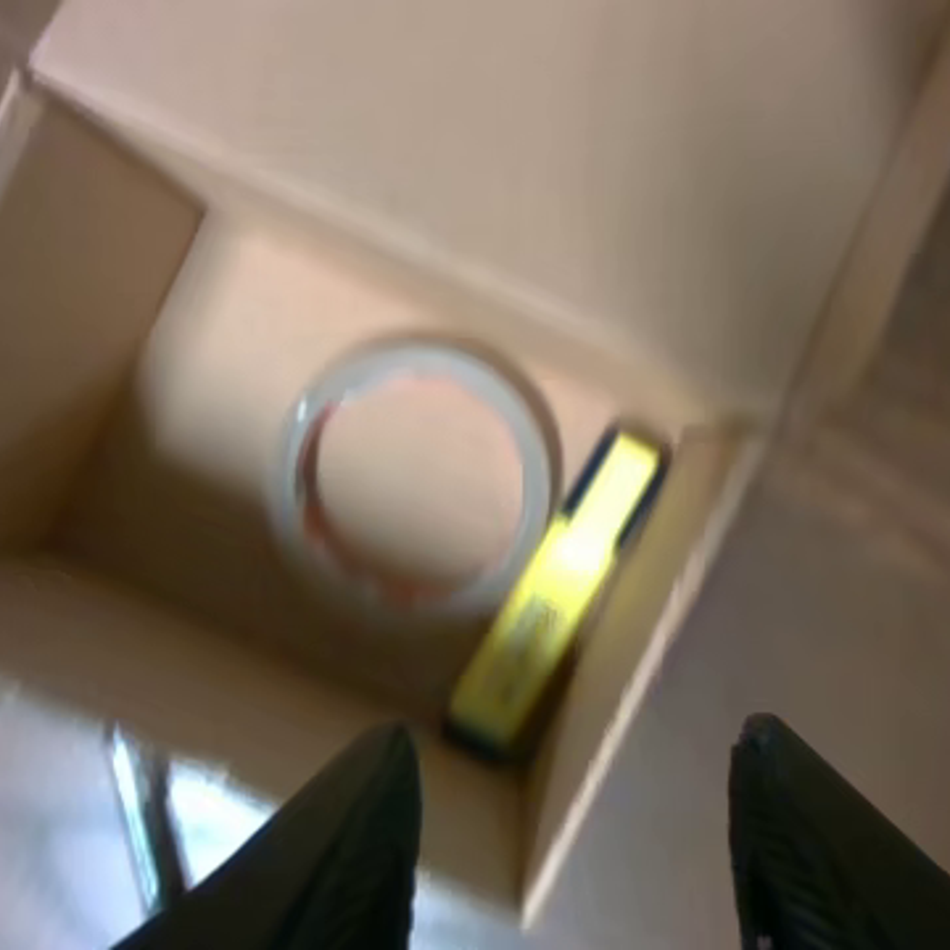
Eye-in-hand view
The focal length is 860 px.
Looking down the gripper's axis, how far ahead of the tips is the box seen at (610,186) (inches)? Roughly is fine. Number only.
6
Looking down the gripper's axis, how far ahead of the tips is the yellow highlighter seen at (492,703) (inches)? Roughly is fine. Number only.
6
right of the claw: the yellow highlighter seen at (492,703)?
no
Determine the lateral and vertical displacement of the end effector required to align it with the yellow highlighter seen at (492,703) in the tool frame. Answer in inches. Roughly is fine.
left by 1, down by 5
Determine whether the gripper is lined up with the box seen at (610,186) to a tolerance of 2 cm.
no
